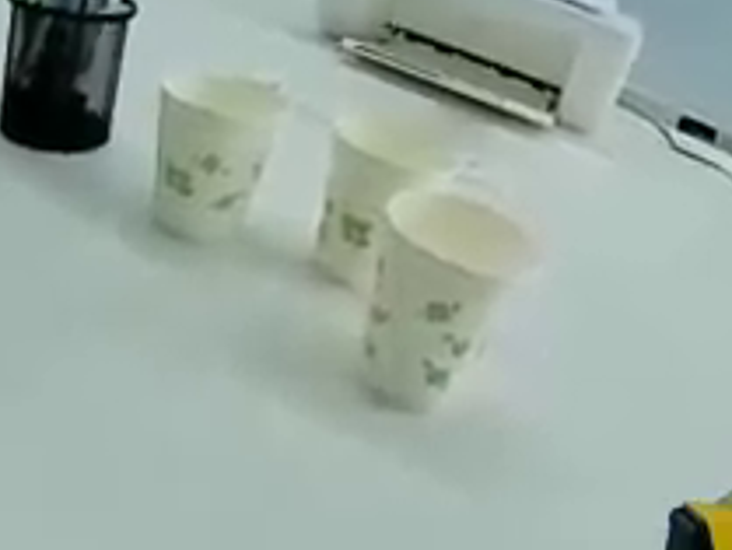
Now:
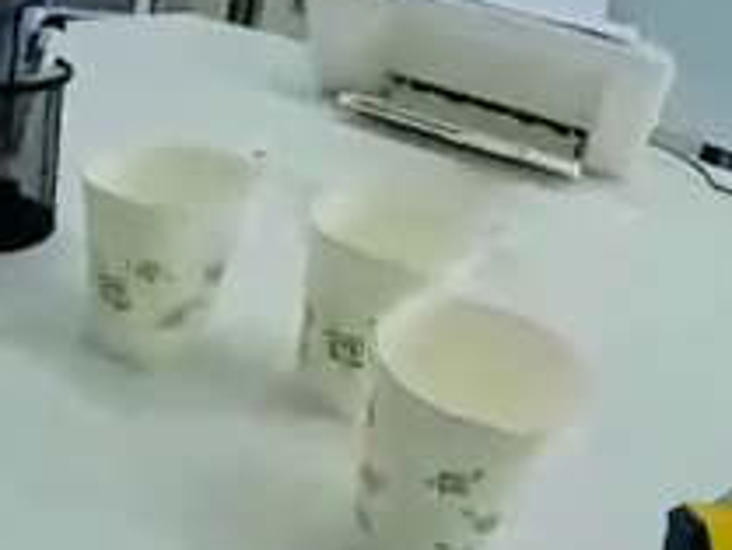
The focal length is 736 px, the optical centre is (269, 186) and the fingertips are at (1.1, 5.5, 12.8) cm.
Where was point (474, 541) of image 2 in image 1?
[453, 362]
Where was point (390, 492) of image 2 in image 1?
[391, 323]
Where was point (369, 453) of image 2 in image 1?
[377, 299]
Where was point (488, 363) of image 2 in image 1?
[468, 232]
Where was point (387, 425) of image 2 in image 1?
[392, 275]
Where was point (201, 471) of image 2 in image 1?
[240, 323]
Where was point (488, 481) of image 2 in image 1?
[464, 313]
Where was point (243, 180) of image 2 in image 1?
[283, 99]
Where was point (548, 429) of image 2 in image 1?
[509, 274]
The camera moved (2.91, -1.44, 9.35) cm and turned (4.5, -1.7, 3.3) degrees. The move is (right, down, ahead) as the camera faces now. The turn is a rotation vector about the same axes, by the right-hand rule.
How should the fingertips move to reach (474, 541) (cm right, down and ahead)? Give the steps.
Match in image 1: (453, 362)
Lens distortion: too large to triangulate
Depth by eye ≈ 20.7 cm
Right of the camera ≈ 6.5 cm
Down from the camera ≈ 11.2 cm
From the fingertips = (right, down, depth) - fingertips = (6.5, 11.2, 20.7) - (1.1, 5.5, 12.8) = (5.4, 5.7, 7.9) cm
Between the fingers? no
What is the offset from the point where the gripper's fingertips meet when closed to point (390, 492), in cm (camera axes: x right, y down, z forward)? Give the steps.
Match in image 1: (391, 323)
Lens distortion: too large to triangulate
Depth by eye ≈ 21.0 cm
Right of the camera ≈ 3.7 cm
Down from the camera ≈ 9.4 cm
From the fingertips = (right, down, depth) - fingertips = (3.7, 9.4, 21.0) - (1.1, 5.5, 12.8) = (2.6, 3.9, 8.2) cm
Between the fingers? no
